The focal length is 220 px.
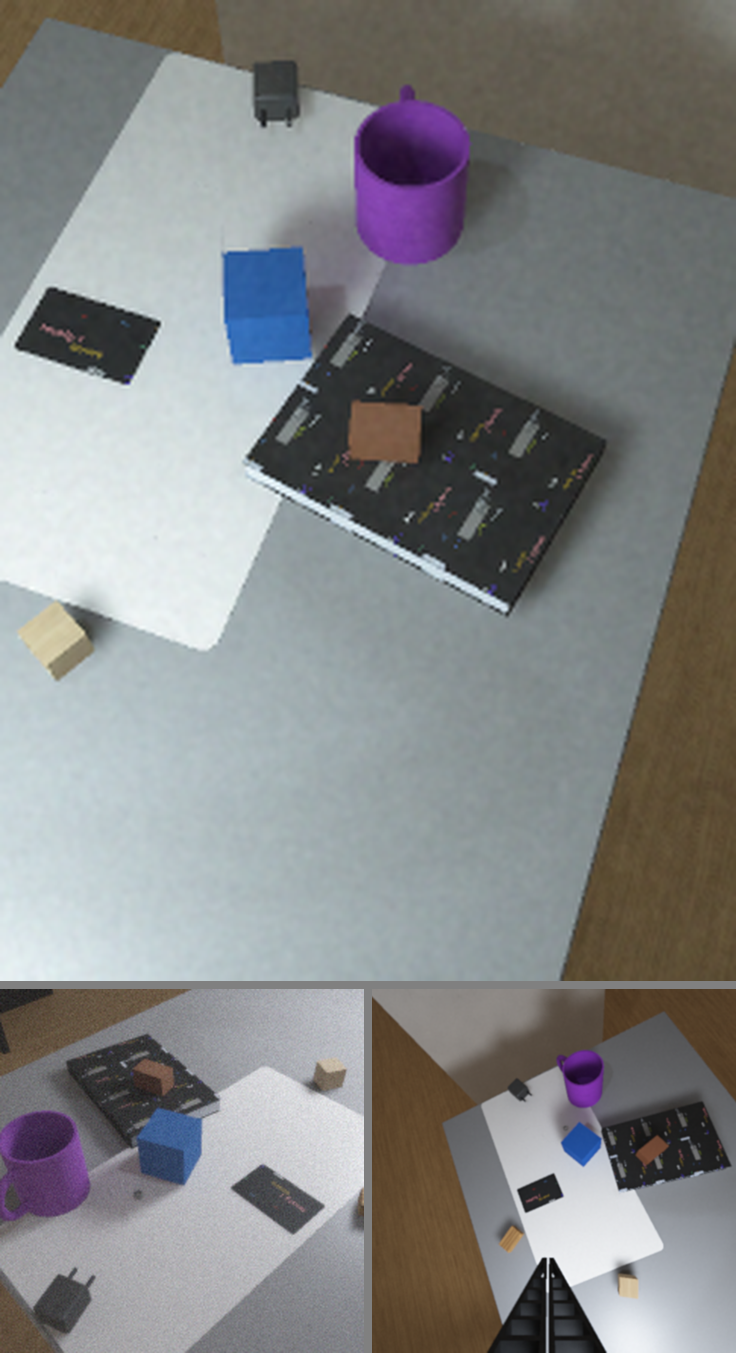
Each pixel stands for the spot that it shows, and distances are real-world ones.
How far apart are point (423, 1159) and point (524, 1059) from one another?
1093 millimetres

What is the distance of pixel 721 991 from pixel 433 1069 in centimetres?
202.9

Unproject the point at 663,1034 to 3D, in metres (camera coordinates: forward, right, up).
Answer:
(0.484, 0.237, 0.297)

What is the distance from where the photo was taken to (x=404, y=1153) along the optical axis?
1.558m

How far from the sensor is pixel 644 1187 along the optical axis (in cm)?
41.8

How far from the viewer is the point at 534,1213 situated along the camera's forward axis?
0.441m

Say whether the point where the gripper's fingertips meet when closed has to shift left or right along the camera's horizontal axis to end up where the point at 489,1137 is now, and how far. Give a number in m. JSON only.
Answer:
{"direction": "left", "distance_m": 0.140}

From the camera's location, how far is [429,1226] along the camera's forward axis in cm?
139.5

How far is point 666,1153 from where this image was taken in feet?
1.333

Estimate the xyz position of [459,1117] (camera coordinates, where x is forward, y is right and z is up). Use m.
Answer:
(0.526, -0.225, 0.128)

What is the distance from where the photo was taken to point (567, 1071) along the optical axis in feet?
1.457

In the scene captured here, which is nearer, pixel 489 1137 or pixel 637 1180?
pixel 637 1180

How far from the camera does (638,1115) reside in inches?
17.78

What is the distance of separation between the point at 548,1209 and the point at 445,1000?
0.594 meters

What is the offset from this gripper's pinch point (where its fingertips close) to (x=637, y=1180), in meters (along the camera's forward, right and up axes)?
(0.237, 0.156, 0.051)

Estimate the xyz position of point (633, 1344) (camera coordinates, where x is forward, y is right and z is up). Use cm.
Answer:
(36.4, 13.1, -28.4)

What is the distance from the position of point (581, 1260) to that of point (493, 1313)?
108.1 cm

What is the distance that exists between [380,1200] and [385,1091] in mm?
876

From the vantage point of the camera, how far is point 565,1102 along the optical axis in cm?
48.6

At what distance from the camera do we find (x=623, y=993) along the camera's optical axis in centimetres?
154.7

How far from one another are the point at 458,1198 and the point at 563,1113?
3.794 feet
